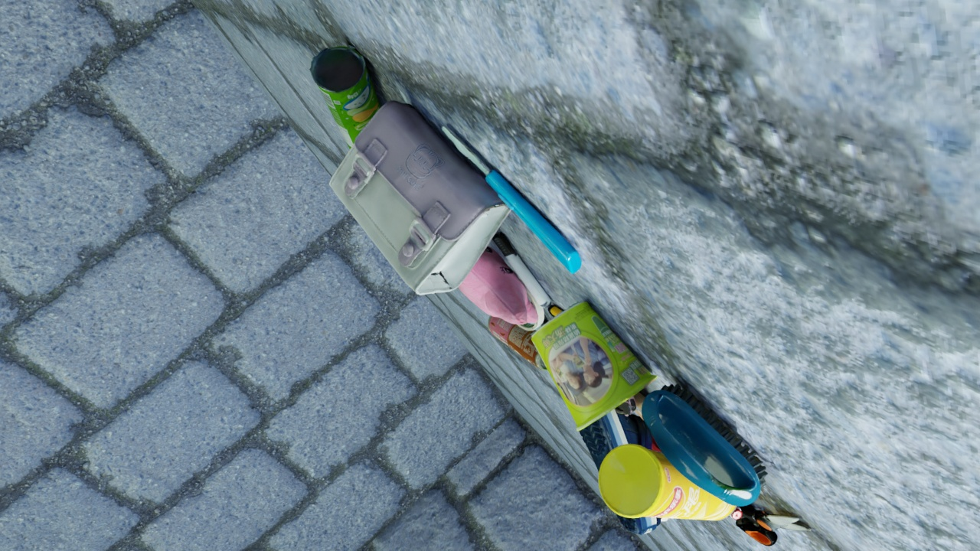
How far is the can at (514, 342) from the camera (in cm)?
122.0
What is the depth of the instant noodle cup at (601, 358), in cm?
82.2
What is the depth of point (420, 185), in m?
0.78
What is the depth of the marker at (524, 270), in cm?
97.0
